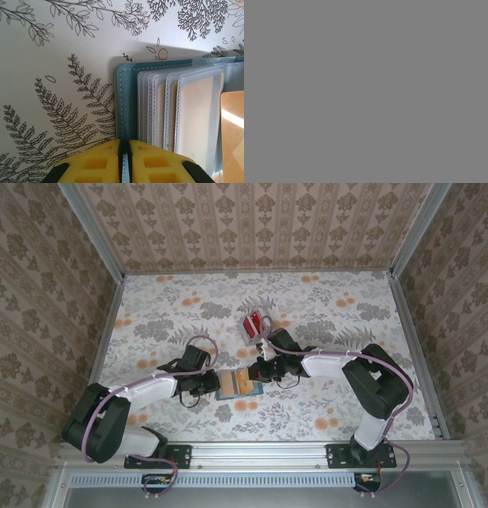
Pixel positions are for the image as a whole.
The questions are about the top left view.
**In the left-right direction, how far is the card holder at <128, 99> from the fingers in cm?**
About 0.1 cm right.

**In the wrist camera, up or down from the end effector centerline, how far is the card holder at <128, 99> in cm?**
I'd say 3.0 cm up.

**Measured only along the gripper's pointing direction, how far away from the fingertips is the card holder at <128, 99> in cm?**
0.8 cm ahead.

